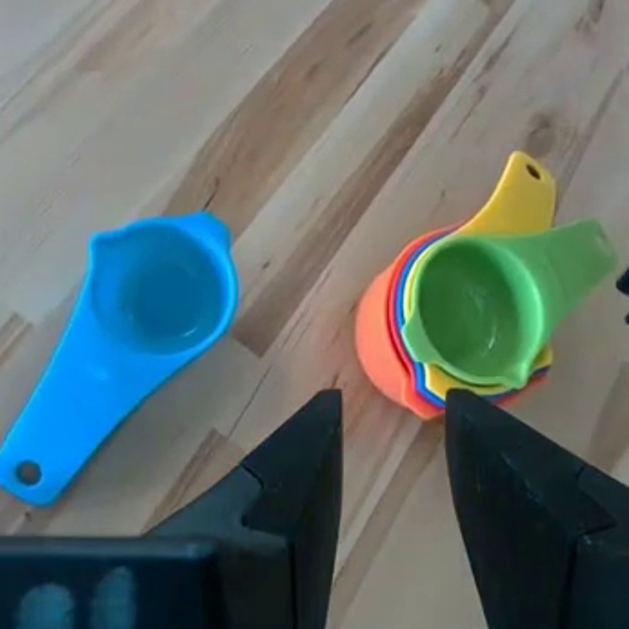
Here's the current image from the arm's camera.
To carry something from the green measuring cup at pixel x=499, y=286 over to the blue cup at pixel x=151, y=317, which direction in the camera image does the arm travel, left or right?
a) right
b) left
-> b
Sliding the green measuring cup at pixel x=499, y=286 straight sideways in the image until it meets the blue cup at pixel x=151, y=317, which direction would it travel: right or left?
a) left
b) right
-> a
